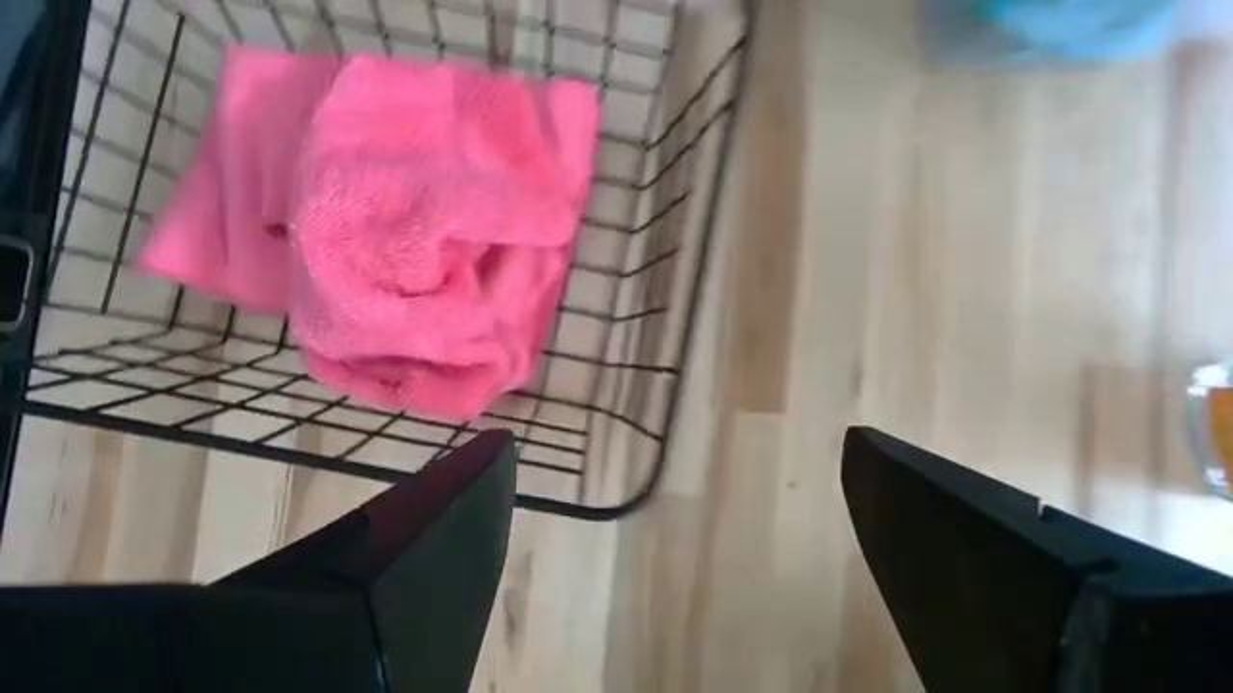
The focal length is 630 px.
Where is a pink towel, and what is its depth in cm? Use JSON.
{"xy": [413, 164], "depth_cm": 27.1}
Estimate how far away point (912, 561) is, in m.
0.08
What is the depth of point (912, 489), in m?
0.08
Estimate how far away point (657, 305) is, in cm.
35.1
